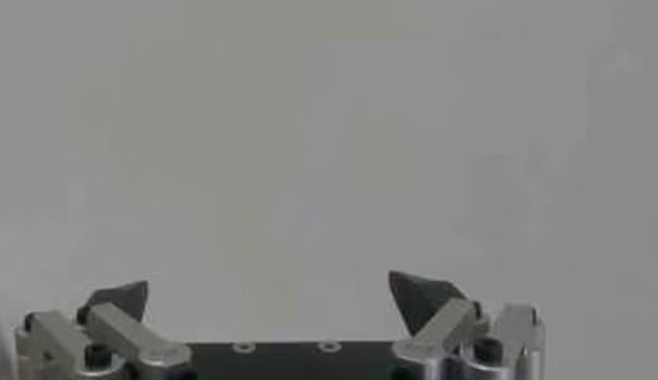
Input: i need the depth for point <387, 305>
A rough figure will do.
Output: Around 44 centimetres.
Input: Please identify which of point <220, 146> and point <444, 245> is nearest the camera.
Output: Point <444, 245> is nearer.
Input: Straight-line distance, point <220, 146> to point <421, 170>? A rough figure will do.
Output: Best guess: 17 centimetres.
Input: I'd like the distance from the camera to point <195, 310>. A rough figure will do.
Output: It's roughly 51 centimetres from the lens.
